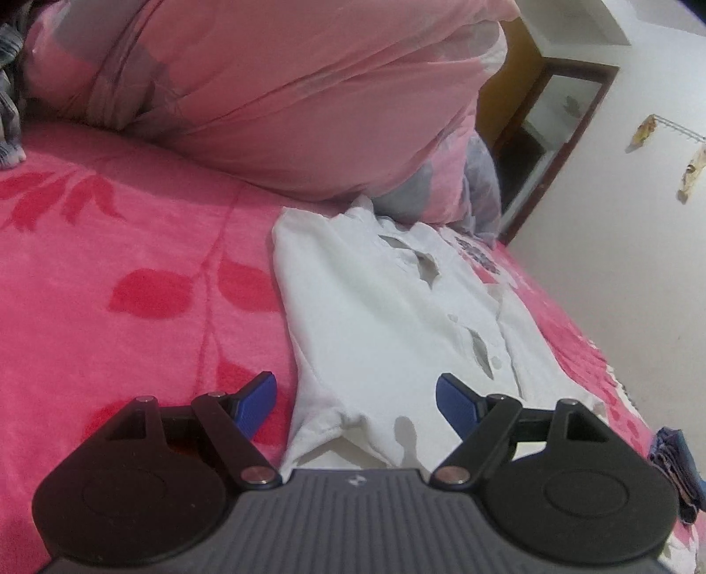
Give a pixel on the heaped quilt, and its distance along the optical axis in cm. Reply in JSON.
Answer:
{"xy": [286, 96], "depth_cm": 24.6}

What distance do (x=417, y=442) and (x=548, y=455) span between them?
10.2 centimetres

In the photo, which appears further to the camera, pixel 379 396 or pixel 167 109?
pixel 167 109

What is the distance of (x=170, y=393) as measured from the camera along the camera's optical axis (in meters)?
0.12

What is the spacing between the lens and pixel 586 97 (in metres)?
1.56

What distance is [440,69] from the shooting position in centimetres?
26.8

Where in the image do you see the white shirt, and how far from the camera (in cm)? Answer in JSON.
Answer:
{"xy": [375, 318], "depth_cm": 23.3}

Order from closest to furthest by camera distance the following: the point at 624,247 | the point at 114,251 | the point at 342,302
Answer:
the point at 114,251 → the point at 342,302 → the point at 624,247

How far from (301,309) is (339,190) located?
0.701ft

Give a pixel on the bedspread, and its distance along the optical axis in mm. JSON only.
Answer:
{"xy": [132, 273], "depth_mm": 154}

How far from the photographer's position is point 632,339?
1.06 metres

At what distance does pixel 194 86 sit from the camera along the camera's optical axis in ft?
0.71

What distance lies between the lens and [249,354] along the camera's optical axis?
16.1cm

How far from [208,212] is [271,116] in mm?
109

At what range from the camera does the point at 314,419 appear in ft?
0.42

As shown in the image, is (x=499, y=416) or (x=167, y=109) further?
(x=167, y=109)

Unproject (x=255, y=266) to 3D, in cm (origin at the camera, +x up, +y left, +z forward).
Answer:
(2.7, 7.1, 22.5)

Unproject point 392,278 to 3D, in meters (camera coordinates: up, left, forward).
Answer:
(0.022, -0.033, 0.293)

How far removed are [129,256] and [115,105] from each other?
22.5 cm

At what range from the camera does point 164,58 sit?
0.611 feet
